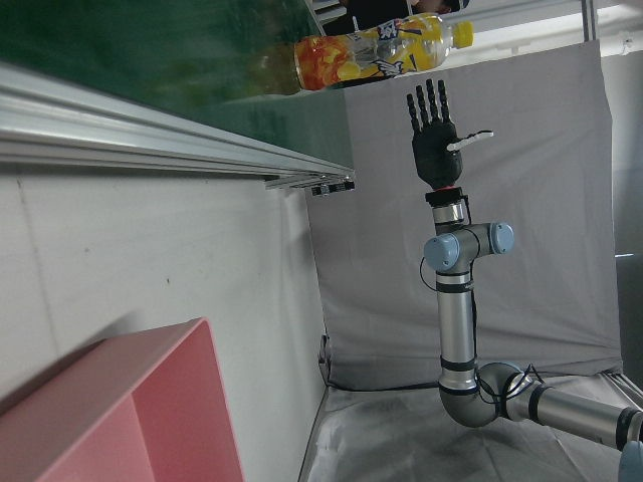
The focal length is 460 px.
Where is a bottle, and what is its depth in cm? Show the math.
Location: (416, 42)
Endpoints: (379, 25), (390, 75)
Size in the image = sqrt((390 - 379)^2 + (75 - 25)^2) = 51 px
Physical size ≈ 6.6 cm
Distance = focal length * physical size / size in the image = 460 * 6.6 / 51 = 59.5 cm
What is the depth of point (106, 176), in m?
0.50
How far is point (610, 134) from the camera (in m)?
1.38
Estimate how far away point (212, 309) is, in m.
0.72
